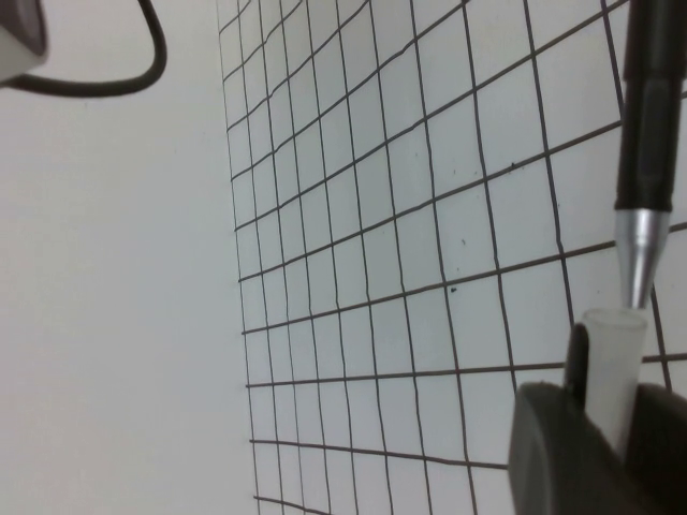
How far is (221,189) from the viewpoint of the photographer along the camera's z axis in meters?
0.607

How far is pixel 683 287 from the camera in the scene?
24.6cm

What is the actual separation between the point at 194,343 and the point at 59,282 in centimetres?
12.0

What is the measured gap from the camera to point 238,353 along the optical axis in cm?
58.3

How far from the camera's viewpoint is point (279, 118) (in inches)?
21.25

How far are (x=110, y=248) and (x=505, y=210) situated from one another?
0.343 metres

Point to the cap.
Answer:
(613, 359)

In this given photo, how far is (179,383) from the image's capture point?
545 mm

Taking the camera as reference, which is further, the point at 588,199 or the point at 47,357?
the point at 47,357

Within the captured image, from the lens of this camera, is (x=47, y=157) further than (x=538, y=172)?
Yes

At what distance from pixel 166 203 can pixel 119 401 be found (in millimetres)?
174

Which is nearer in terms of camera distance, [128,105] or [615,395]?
[615,395]

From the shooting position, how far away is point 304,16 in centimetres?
50.5

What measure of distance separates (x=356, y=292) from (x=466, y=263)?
0.109 meters

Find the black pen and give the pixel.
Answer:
(647, 130)

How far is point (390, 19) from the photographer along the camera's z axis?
407 mm

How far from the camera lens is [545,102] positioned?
30.2 cm

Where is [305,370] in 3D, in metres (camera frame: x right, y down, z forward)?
(-0.026, 0.080, 0.497)

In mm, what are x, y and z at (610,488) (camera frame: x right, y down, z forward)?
(32, 26, 77)
